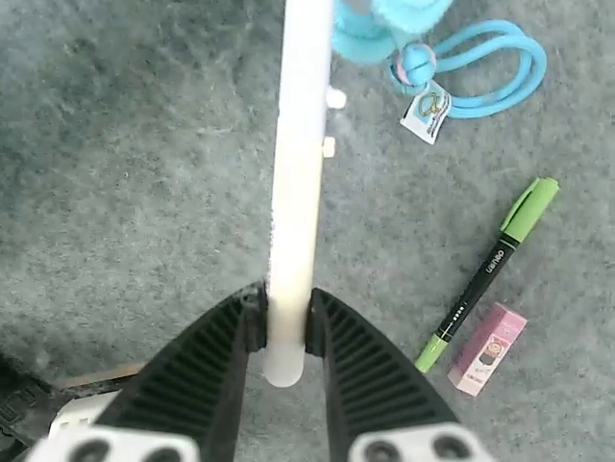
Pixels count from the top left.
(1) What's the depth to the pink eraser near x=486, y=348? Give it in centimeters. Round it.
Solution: 27 centimeters.
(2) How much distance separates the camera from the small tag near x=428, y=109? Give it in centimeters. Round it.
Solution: 24 centimeters.
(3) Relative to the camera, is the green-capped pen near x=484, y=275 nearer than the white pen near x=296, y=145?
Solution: No.
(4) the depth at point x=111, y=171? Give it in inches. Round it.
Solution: 9 inches.
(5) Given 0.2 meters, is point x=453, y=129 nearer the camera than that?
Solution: No.
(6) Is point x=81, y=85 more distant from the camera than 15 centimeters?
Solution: Yes.
